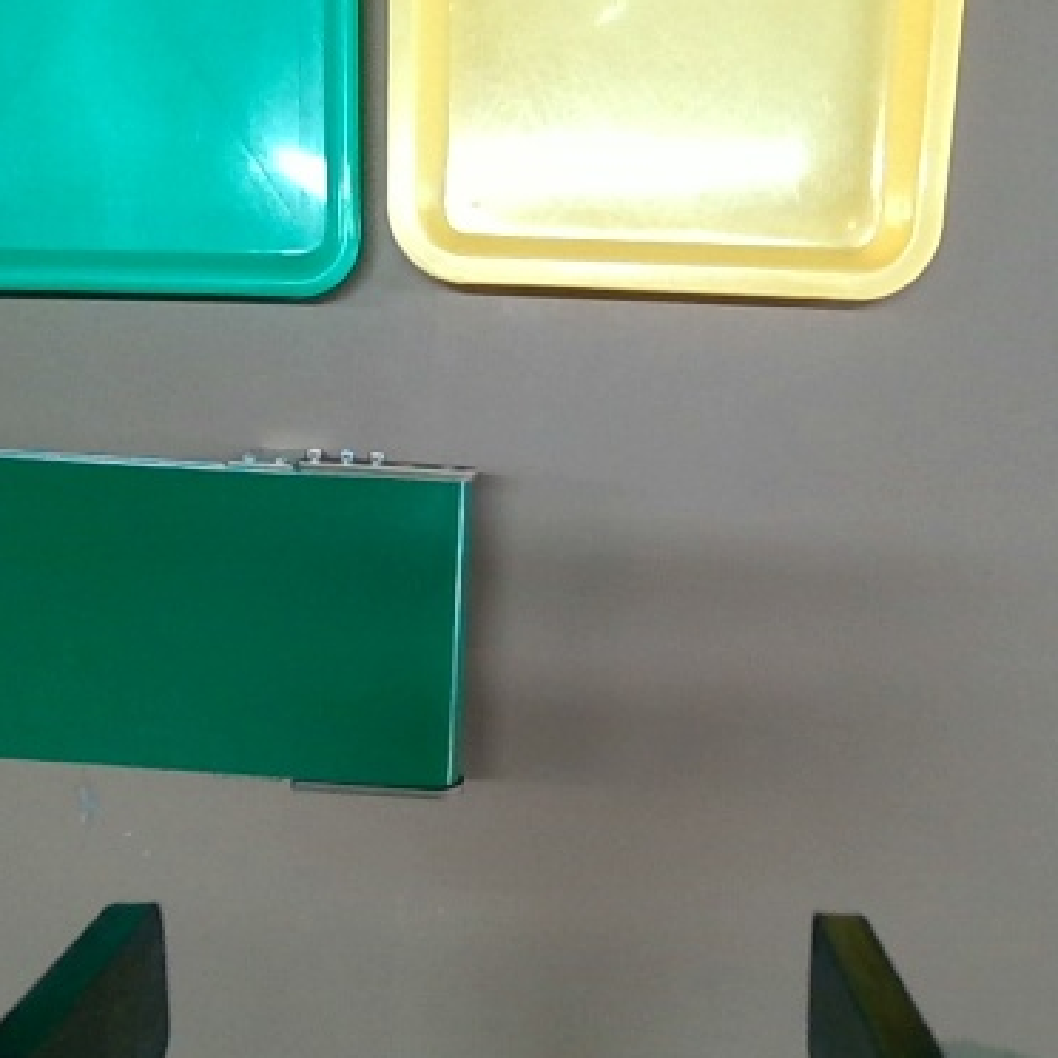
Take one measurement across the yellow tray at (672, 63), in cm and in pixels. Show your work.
Physical size ≈ 26.5 cm
Edge pixels: (391, 75), (954, 75)
Size in the image = 954 - 391 = 563 px
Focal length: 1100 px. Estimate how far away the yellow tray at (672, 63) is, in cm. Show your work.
Depth = focal length · physical size / size in the image = 1100 · 26.5 / 563 = 51.8 cm
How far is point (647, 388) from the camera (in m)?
0.563
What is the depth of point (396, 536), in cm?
51.4
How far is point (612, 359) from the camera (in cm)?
56.1
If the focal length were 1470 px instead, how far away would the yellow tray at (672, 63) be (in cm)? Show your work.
Depth = focal length · physical size / size in the image = 1470 · 26.5 / 563 = 69.2 cm
